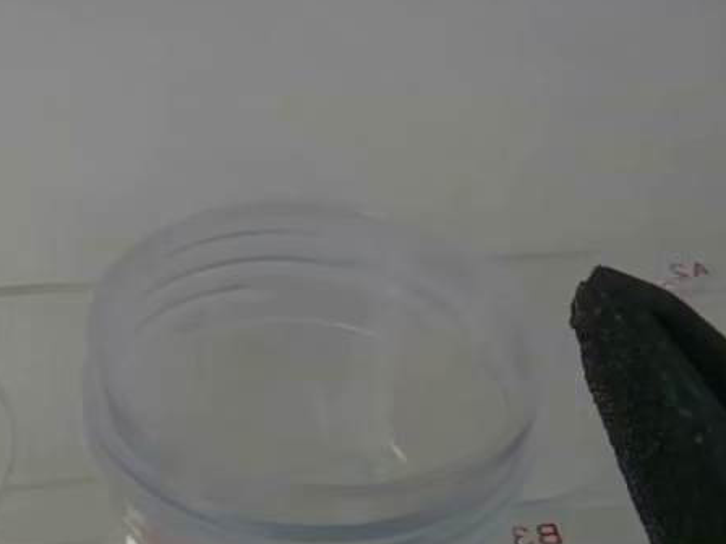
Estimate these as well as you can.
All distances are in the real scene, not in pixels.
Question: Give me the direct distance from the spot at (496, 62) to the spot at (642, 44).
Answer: 1.6 inches

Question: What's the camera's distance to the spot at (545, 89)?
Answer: 10.6 inches

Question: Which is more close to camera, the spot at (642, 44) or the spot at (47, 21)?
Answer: the spot at (47, 21)

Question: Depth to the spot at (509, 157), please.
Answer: 9.9 inches

